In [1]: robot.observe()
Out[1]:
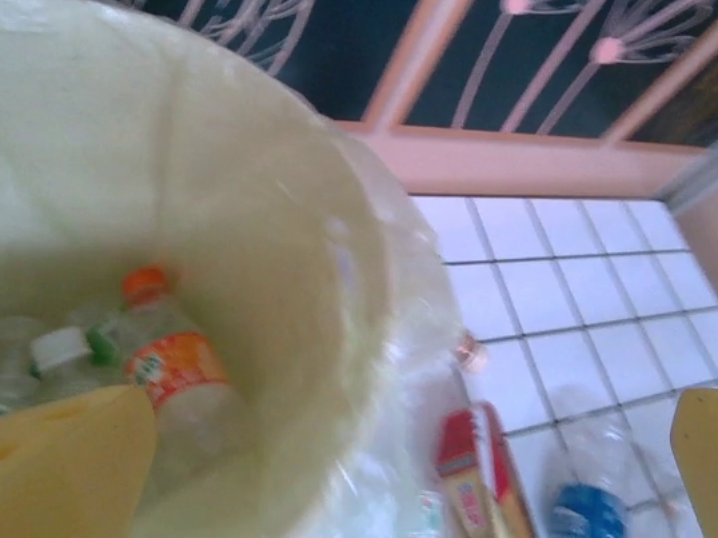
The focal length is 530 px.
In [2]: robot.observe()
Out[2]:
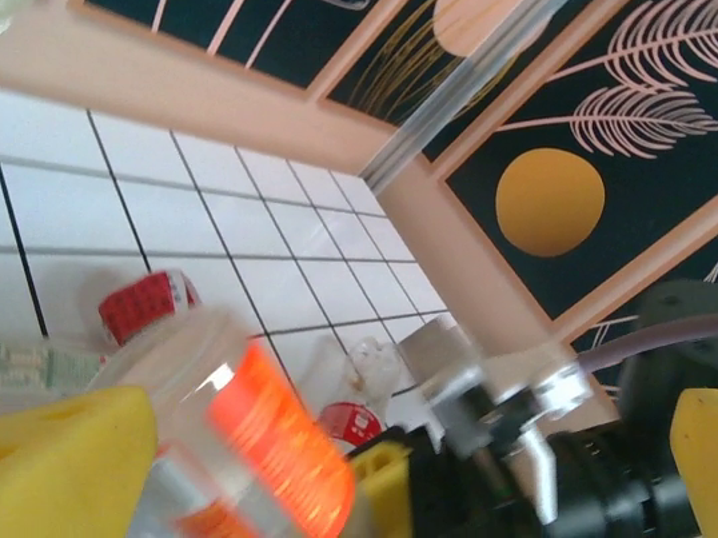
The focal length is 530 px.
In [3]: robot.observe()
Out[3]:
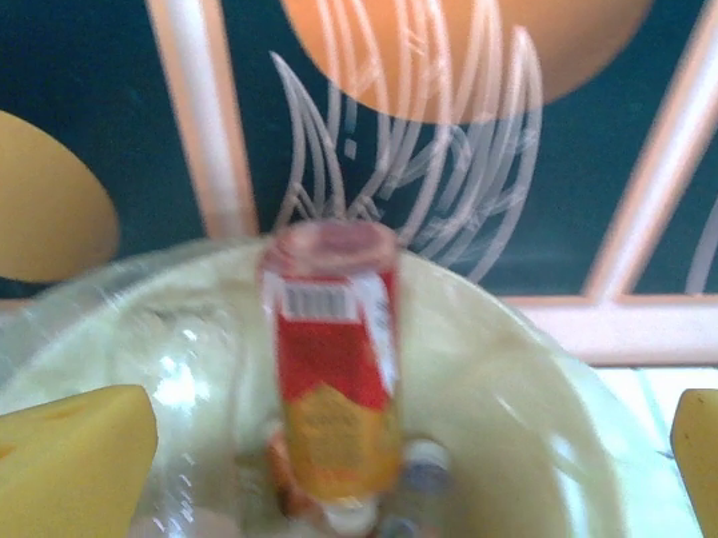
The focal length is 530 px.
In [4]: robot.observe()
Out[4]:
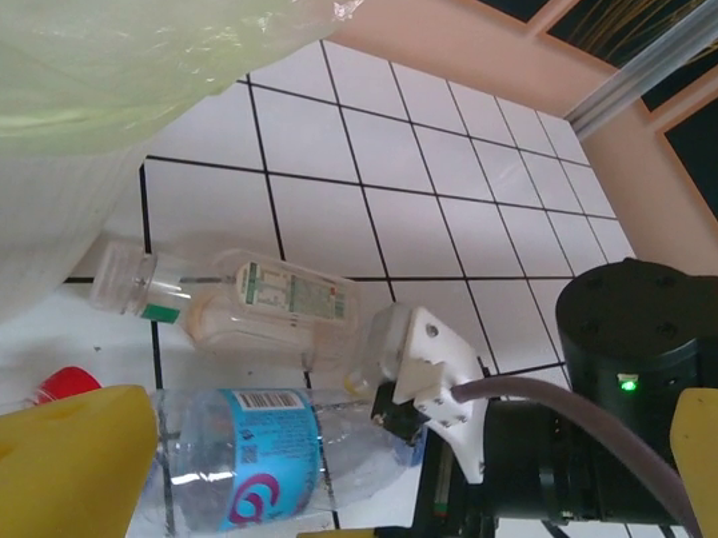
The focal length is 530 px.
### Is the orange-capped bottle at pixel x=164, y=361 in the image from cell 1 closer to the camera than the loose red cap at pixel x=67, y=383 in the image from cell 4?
no

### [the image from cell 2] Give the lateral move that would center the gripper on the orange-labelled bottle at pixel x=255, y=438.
left by 4.7 cm

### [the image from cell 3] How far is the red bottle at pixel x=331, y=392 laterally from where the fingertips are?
left by 3.8 cm

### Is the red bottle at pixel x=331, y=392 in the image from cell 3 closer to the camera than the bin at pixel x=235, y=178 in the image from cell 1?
yes

